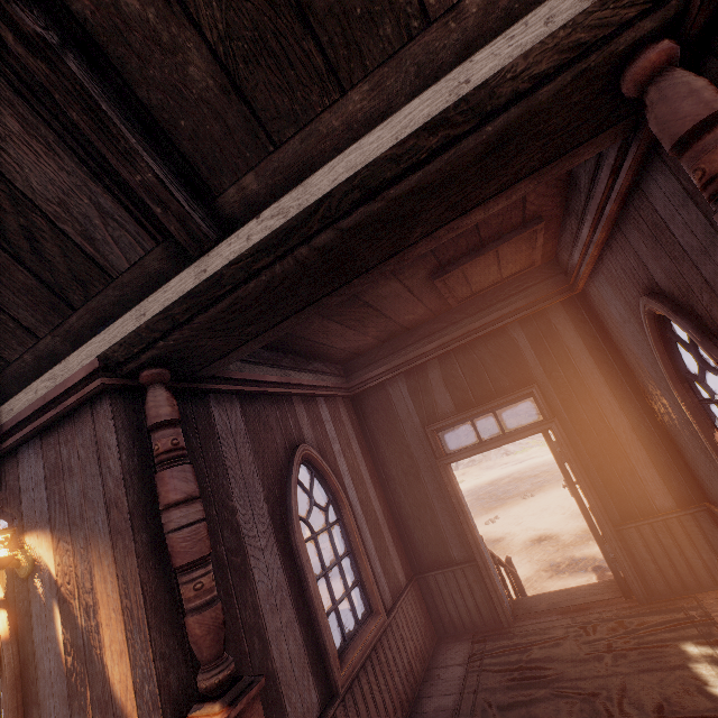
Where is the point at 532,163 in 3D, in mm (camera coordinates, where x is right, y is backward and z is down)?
(967, -2002, -1092)

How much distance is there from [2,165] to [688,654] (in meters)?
6.62

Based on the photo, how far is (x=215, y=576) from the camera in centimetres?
273

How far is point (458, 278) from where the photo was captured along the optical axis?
439cm

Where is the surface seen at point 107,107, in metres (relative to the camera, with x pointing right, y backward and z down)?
(-1.31, -1.87, -1.31)

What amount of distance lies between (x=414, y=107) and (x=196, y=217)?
1.37m

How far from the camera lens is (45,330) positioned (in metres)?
2.90

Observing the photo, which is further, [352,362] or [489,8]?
[352,362]

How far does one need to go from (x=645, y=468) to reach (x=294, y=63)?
5478mm

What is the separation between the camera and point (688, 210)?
2125mm

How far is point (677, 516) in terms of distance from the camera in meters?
4.23

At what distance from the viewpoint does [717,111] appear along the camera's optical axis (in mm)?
1361

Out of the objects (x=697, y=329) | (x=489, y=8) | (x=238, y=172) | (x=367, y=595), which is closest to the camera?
(x=489, y=8)

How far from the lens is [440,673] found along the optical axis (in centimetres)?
439

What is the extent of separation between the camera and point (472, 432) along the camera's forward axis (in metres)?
35.0

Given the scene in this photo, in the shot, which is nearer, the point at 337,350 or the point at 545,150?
the point at 545,150

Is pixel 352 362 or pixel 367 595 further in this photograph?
pixel 352 362

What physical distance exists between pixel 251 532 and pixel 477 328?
4.04 m

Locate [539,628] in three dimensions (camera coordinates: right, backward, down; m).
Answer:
(2.26, -4.50, 3.38)

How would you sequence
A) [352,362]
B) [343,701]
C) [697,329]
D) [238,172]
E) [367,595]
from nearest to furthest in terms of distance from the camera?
1. [238,172]
2. [697,329]
3. [343,701]
4. [367,595]
5. [352,362]

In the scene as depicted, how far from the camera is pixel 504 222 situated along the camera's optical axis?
11.9 ft

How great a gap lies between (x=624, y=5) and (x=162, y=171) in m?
2.30

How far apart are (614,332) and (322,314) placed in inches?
142
